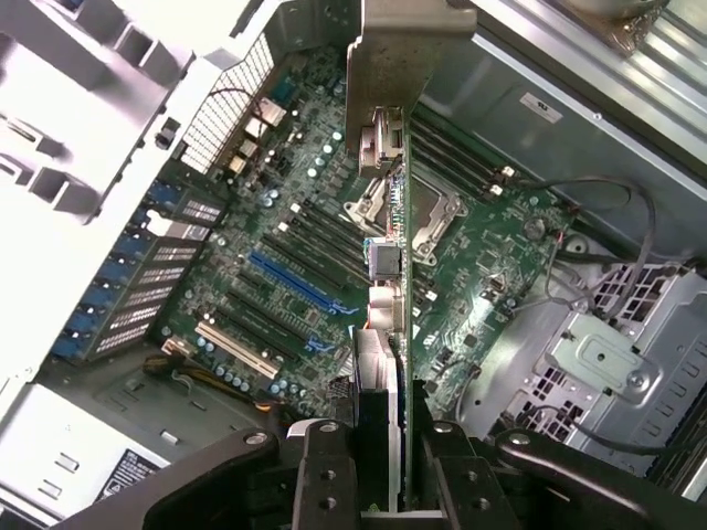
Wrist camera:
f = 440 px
Depth-wise, the silver drive cage at pixel <602, 358> or the green motherboard at pixel <503, 254>: which comes first? The silver drive cage.
What is the distance between the camera and the spot at pixel <334, 242>? Roughly is fine. Spell it out. Forty-one centimetres.
How much distance separates the camera from the spot at pixel <144, 50>? Roughly is fine. Spell it out. Thirty-nine centimetres.
Can you measure the spot at pixel <51, 237> to the silver drive cage at pixel <602, 358>? Roughly is fine. Spell it out. Fifty-one centimetres.
